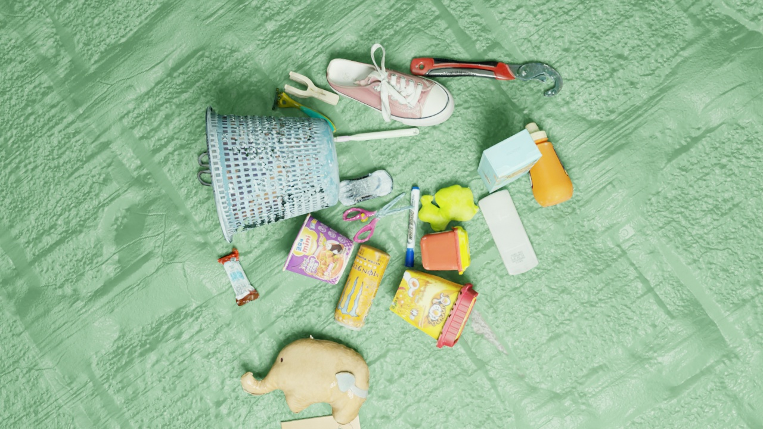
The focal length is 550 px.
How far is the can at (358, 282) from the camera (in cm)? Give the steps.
Edge pixels: (376, 248), (345, 326)
Physical size across the line of sight ≈ 15.1 cm
Size in the image = √((376 - 345)² + (326 - 248)²) = 84 px
Depth = focal length · physical size / size in the image = 550 · 15.1 / 84 = 98.9 cm
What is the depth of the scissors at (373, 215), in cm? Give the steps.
Edge pixels: (354, 235), (413, 206)
Physical size across the line of sight ≈ 11.7 cm
Size in the image = √((413 - 354)² + (235 - 206)²) = 66 px
Depth = focal length · physical size / size in the image = 550 · 11.7 / 66 = 97.5 cm
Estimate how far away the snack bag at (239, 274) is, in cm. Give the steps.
Edge pixels: (228, 253), (249, 301)
Physical size across the line of sight ≈ 9.7 cm
Size in the image = √((249 - 228)² + (301 - 253)²) = 52 px
Depth = focal length · physical size / size in the image = 550 · 9.7 / 52 = 102.6 cm
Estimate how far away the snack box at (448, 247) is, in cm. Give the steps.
Edge pixels: (420, 250), (469, 250)
Physical size across the line of sight ≈ 8.5 cm
Size in the image = 469 - 420 = 49 px
Depth = focal length · physical size / size in the image = 550 · 8.5 / 49 = 95.4 cm
